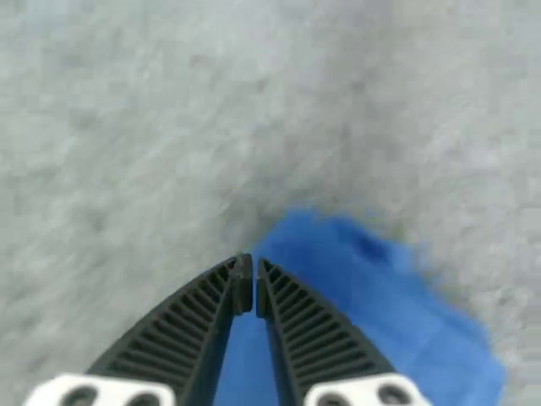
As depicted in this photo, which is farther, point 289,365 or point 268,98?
point 268,98

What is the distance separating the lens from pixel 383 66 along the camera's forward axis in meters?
0.188

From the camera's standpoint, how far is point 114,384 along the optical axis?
0.073 meters

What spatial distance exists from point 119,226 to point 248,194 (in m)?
0.055

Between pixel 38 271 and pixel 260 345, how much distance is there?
90 millimetres

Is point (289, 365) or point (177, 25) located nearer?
point (289, 365)

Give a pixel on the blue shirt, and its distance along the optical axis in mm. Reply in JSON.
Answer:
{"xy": [376, 317], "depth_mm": 165}

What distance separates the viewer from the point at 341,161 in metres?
0.180

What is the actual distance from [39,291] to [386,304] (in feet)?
0.464

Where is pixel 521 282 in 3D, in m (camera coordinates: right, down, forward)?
(0.131, 0.043, 0.207)

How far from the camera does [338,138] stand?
180 mm

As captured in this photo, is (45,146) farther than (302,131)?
No

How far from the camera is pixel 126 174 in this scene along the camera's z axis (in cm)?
15.5

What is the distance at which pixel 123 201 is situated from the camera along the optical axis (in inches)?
6.10

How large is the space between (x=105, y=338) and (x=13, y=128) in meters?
0.088

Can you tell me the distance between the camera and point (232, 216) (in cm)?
16.7

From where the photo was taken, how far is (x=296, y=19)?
17.6 cm

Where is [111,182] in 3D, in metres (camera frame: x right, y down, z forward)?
(-0.067, -0.009, 0.154)
